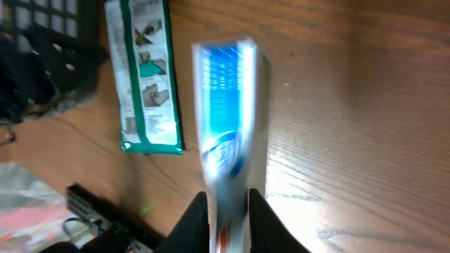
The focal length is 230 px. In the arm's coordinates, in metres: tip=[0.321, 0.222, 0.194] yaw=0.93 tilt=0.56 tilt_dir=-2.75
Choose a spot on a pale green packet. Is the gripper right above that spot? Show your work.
Pale green packet: at (138, 22)
Where the gripper would land: (305, 132)
Offset right in the picture ≈ -0.245 m
Offset up in the picture ≈ 0.150 m
Picture right, in the arm's axes = (cos(yaw), sin(yaw)) = (cos(0.93), sin(0.93)) = (0.598, 0.802)
Picture up, in the arm's axes = (-sin(yaw), cos(yaw)) = (-0.802, 0.598)
Move = offset right * picture right + offset up * picture up = -0.245 * (0.598, 0.802) + 0.150 * (-0.802, 0.598) = (-0.267, -0.107) m
Goal = tip + move = (0.321, 0.222) + (-0.267, -0.107) = (0.054, 0.115) m
Distance to move = sqrt((-0.267)^2 + (-0.107)^2) = 0.288 m
Lined up (within 0.02 m)? 0.288 >= 0.02, so no
